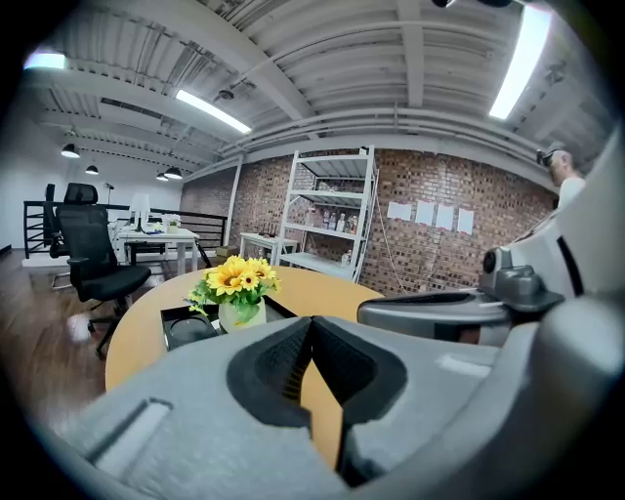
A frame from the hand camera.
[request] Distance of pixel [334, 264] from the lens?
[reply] Maybe 196.9 centimeters.
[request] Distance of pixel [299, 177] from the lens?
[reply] Maybe 251.9 centimeters.
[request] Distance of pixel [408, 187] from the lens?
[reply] Maybe 170.0 centimeters.
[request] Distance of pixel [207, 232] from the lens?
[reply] Maybe 353.0 centimeters.
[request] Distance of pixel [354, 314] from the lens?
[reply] Maybe 51.2 centimeters.
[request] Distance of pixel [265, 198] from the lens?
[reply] Maybe 292.0 centimeters.
